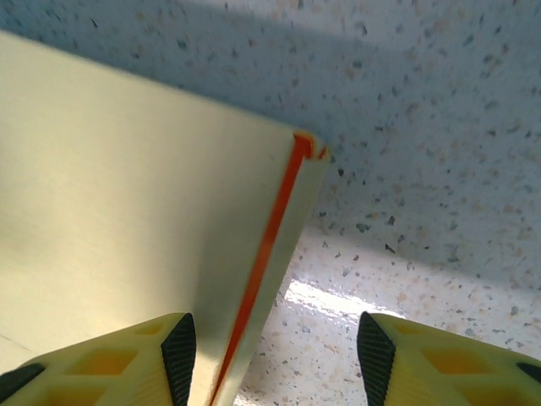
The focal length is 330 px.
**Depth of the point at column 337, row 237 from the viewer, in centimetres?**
12

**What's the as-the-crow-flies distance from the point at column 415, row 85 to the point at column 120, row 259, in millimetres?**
104

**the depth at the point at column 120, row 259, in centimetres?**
9

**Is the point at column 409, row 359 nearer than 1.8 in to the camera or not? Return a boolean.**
False

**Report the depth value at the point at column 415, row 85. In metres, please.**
0.10

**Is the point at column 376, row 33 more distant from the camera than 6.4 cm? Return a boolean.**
True

